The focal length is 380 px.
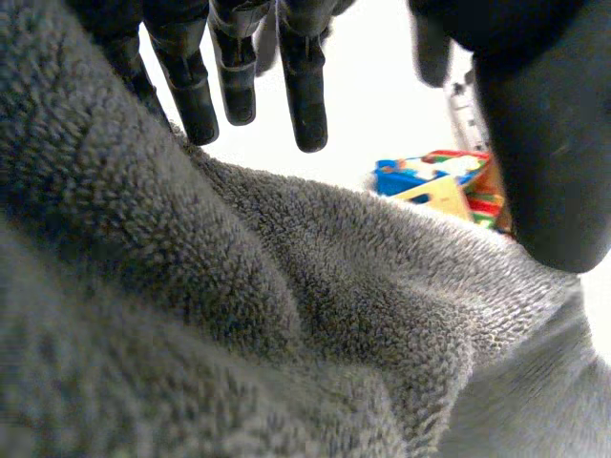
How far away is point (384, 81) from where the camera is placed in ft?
4.520

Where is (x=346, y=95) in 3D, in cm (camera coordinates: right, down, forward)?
(13.7, -47.1, 129.0)

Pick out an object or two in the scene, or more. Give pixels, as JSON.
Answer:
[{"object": "towel", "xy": [287, 316]}]

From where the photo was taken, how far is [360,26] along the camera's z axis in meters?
1.327

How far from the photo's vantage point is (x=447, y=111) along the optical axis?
4.977 feet

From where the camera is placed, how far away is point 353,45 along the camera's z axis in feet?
4.306

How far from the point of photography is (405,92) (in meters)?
1.424

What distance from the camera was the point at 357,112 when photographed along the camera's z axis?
131.3 cm

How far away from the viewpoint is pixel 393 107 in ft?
4.580

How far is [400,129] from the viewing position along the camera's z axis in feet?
4.614
